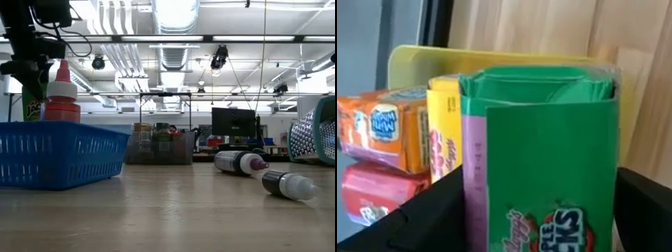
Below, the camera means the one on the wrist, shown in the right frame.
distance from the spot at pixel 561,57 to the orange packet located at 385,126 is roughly 0.141 m
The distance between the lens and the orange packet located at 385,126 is 0.201 m.
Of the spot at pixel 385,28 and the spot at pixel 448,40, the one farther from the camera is the spot at pixel 385,28.
